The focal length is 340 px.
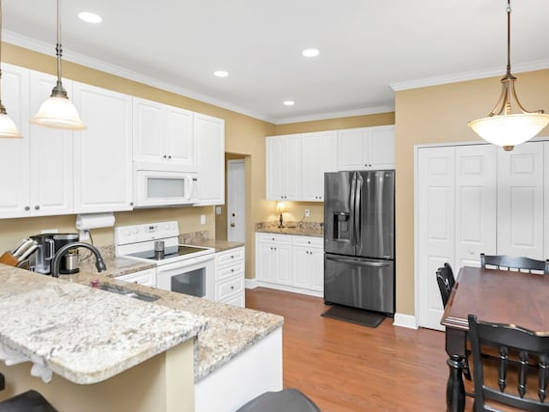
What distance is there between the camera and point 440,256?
3681 mm

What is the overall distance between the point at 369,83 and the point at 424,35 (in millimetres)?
1187

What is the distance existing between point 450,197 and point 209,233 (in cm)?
291

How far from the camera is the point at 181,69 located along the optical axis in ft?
11.3

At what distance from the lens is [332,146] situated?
497 centimetres

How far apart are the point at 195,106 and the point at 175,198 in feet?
4.45

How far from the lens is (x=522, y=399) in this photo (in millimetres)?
1440

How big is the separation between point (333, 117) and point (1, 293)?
4.80 metres

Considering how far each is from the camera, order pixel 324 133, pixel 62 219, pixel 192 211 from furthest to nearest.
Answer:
pixel 324 133 > pixel 192 211 > pixel 62 219

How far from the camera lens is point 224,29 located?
2.56 m

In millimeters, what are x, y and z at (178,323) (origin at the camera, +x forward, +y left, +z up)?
(924, 258, -318)

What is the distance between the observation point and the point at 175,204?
139 inches

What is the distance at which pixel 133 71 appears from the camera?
11.3 ft

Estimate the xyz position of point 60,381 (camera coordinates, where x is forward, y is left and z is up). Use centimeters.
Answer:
(124, 77, -63)

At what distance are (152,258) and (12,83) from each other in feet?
5.79

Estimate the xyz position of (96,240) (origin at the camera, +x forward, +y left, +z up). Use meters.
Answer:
(3.20, 1.66, -0.32)

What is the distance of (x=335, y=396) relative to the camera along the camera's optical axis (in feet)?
8.36

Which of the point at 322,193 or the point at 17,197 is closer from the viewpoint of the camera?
the point at 17,197

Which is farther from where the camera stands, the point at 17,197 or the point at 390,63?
the point at 390,63

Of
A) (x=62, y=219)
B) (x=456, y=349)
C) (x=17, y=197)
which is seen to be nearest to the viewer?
(x=456, y=349)

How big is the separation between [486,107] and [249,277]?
3.86 m

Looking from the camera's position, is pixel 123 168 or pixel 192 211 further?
pixel 192 211

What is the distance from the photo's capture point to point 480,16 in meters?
2.38
